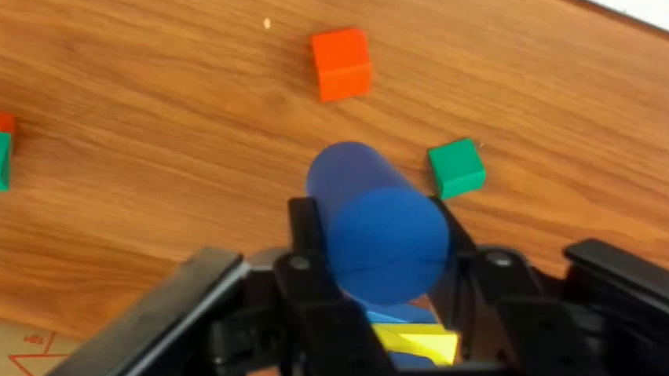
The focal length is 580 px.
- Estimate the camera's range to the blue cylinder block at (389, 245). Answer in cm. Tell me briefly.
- In camera coordinates, the blue cylinder block at (389, 245) has a depth of 14.7 cm.
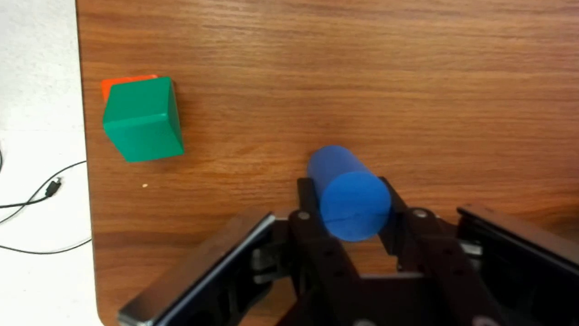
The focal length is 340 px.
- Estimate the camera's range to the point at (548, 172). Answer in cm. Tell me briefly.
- In camera coordinates, the point at (548, 172) has a depth of 21.1 cm.
